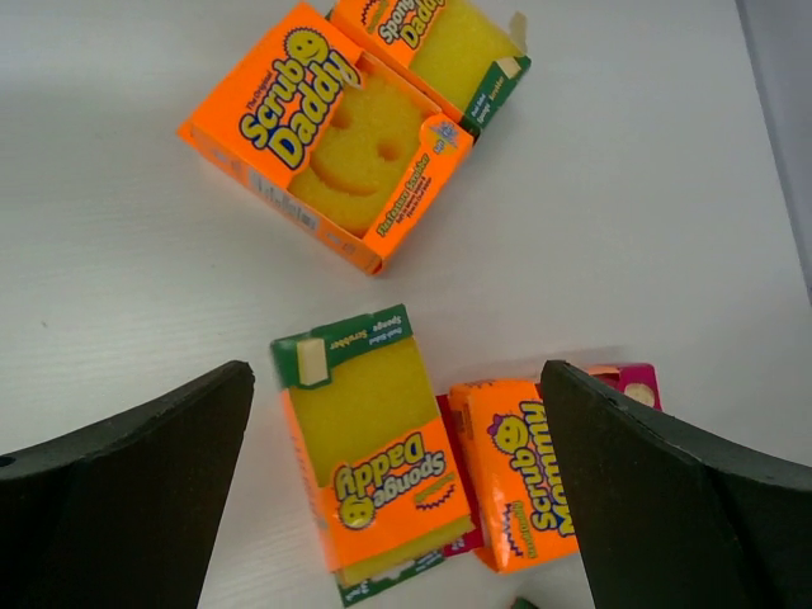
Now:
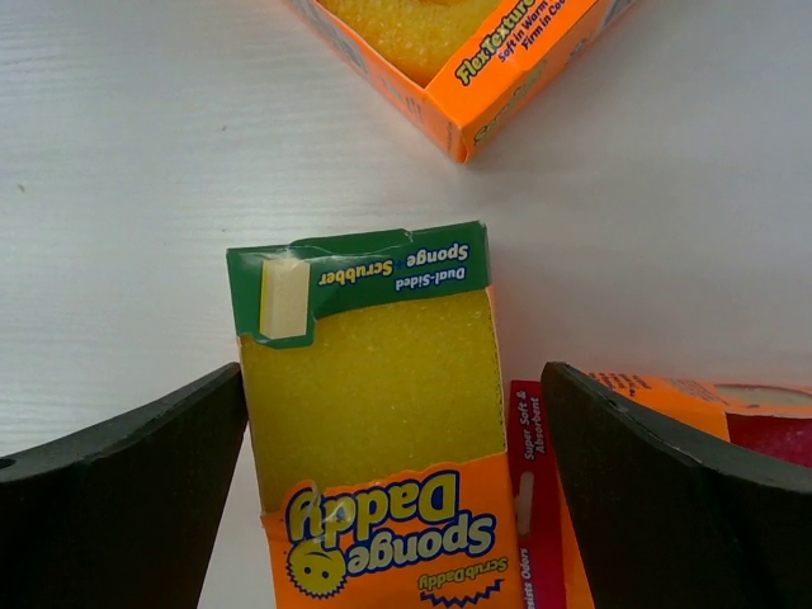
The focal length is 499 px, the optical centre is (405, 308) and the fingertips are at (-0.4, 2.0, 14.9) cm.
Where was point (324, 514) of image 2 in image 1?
[354, 478]
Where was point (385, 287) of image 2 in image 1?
[364, 344]
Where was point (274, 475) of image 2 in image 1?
[321, 464]
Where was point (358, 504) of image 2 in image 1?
[372, 466]
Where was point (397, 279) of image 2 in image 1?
[370, 339]
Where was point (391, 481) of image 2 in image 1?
[387, 447]
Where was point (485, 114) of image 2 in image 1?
[393, 250]
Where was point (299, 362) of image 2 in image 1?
[324, 395]
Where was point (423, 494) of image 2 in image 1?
[405, 449]
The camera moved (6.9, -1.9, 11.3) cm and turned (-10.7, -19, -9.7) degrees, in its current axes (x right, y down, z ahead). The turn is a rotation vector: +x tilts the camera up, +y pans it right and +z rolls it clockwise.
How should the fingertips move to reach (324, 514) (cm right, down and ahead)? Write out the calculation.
In image 1: (354, 478)
Lens distortion: small
Corrected for the turn = (354, 478) rotated by (10.7, 19, 9.7) degrees = (500, 384)
Disparity in x = 500 - 324 = 176 px
Pixels from centre = 500 - 405 = 95 px
Depth = (focal length * move right - pixels from centre * move ahead) / disparity = (499 * 6.9 - 95 * 11.3) / 176 = (3443.1 - 1073.5) / 176 = 2369.6 / 176 = 13.5 cm
Right of the camera = (x - centre x) * depth / focal length = (324 - 405) * 13.5 / 499 = -2.2 cm
Down from the camera = (y - centre y) * depth / focal length = (514 - 308) * 13.5 / 499 = 5.6 cm
Offset = (right, down, depth) - fingertips = (-2.2, 5.6, 13.5) - (-0.4, 2.0, 14.9) = (-1.8, 3.6, -1.4) cm
Would the fingertips close on that exact spot? maybe
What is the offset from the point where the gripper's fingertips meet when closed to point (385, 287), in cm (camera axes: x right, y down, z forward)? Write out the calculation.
In image 1: (364, 344)
Lens distortion: small
Corrected for the turn = (364, 344) rotated by (10.7, 19, 9.7) degrees = (535, 257)
Disparity in x = 535 - 385 = 150 px
Pixels from centre = 535 - 405 = 130 px
Depth = (focal length * move right - pixels from centre * move ahead) / disparity = (499 * 6.9 - 130 * 11.3) / 150 = (3443.1 - 1469) / 150 = 1974.1 / 150 = 13.2 cm
Right of the camera = (x - centre x) * depth / focal length = (385 - 405) * 13.2 / 499 = -0.5 cm
Down from the camera = (y - centre y) * depth / focal length = (287 - 308) * 13.2 / 499 = -0.6 cm
Offset = (right, down, depth) - fingertips = (-0.5, -0.6, 13.2) - (-0.4, 2.0, 14.9) = (-0.1, -2.6, -1.7) cm
Would the fingertips close on that exact spot? no
